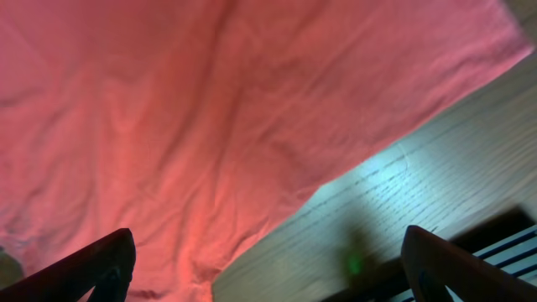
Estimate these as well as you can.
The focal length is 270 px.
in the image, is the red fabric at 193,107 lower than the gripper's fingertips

no

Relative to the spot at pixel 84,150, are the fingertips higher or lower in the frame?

lower

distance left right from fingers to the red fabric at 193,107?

left by 7.5cm

